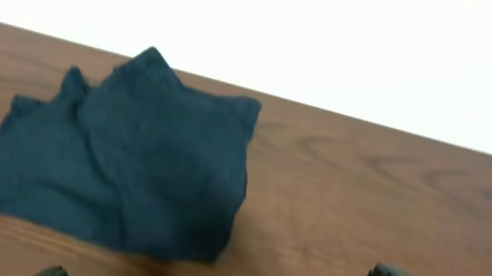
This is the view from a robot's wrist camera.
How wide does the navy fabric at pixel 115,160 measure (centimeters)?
Something like 31.7 cm.

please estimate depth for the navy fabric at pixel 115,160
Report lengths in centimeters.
The camera is 34.5 cm from the navy fabric at pixel 115,160.

